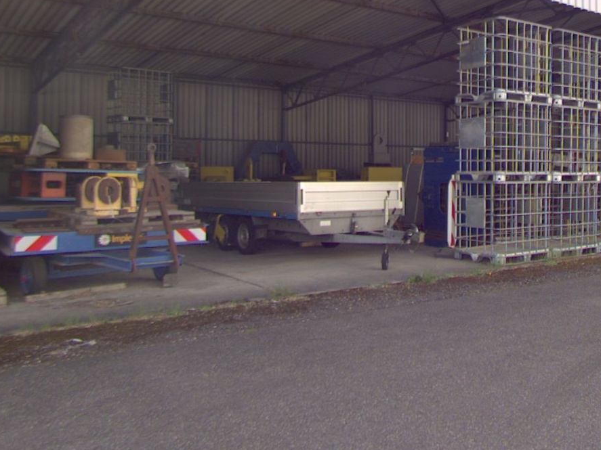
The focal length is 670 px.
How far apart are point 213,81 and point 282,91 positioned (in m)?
2.40

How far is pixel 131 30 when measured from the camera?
17254mm

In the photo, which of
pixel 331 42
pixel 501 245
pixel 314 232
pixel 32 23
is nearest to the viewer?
pixel 314 232

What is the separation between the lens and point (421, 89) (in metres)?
25.3

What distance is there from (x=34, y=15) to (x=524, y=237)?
1211cm

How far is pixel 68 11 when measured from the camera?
15.7m

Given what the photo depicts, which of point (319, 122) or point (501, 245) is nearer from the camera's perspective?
point (501, 245)

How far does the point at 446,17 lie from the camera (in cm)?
1577

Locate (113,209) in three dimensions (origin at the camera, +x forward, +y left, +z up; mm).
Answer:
(7815, 1970, 183)

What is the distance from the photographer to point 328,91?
2430cm

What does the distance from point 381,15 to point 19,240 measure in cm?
1138

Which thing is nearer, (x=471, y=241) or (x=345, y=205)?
(x=345, y=205)

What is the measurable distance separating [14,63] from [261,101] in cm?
721

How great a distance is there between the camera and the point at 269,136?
23.3 meters

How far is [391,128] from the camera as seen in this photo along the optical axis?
25838 millimetres

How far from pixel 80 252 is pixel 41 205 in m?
1.96

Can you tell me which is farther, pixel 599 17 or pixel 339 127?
pixel 339 127

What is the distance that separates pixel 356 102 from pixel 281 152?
5817 millimetres

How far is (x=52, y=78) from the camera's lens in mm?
20002

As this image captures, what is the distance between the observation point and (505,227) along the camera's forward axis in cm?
1115

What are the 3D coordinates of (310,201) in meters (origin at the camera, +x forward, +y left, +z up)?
(9.40, -0.16, 0.32)

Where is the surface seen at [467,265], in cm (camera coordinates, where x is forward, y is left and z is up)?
(909, -229, -55)

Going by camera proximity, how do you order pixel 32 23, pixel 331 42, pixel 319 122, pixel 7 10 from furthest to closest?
pixel 319 122 → pixel 331 42 → pixel 32 23 → pixel 7 10
